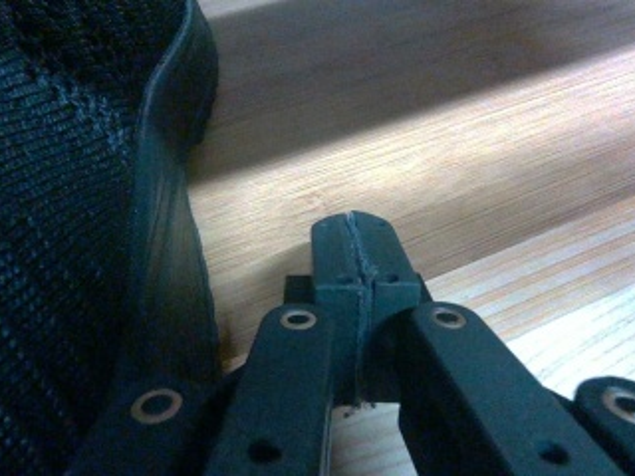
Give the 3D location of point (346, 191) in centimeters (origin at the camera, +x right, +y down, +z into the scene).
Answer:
(0.9, -1.5, 13.5)

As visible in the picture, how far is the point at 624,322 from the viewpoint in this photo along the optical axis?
11.3 centimetres

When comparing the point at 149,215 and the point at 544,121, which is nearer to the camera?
the point at 149,215

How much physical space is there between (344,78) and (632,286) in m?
0.117

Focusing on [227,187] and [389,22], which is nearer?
[227,187]

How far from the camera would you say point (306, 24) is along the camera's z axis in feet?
0.615

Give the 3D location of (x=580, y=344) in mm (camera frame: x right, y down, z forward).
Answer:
(67, 27, 110)

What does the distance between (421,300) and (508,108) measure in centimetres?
10.5

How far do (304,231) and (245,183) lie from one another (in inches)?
1.07

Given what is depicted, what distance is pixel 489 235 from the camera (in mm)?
125

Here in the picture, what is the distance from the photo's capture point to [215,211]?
0.132 metres

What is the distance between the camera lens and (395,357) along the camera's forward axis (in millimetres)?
79

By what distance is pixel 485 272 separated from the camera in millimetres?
119

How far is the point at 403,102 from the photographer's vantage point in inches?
6.20

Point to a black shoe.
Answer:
(16, 238)

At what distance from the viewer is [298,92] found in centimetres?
16.3

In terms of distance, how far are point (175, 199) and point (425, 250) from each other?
0.226 feet

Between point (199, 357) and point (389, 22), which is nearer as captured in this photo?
point (199, 357)
